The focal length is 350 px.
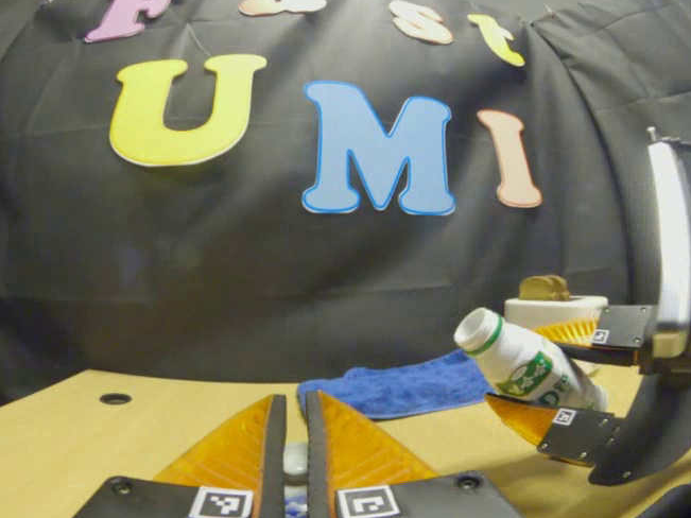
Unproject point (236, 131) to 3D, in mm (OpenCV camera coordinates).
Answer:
(-210, -289, 595)

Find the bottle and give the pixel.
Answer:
(522, 363)

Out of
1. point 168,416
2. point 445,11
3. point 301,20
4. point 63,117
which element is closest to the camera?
point 168,416

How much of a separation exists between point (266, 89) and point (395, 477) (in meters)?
0.761

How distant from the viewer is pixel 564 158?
2.813 ft

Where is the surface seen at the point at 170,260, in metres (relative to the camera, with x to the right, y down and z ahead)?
(-0.325, 0.006, 0.566)

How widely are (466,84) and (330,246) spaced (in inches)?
25.81

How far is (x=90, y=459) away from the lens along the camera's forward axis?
0.790 ft

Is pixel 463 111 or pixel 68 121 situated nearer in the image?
pixel 68 121

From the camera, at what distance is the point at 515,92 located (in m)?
0.839

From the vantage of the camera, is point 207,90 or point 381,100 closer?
point 207,90

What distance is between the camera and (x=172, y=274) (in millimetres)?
567

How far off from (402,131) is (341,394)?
62.4 centimetres

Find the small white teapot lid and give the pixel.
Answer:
(295, 461)

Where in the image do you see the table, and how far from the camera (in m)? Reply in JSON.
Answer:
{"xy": [55, 453], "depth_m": 0.219}

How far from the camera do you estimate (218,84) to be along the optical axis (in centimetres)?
59.8

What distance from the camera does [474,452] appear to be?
33.6 cm

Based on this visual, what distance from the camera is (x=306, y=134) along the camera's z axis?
25.30 inches

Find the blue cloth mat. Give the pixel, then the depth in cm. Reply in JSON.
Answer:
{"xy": [390, 386], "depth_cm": 54.1}

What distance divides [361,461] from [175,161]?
25.18 inches

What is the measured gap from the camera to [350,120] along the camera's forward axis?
670 mm
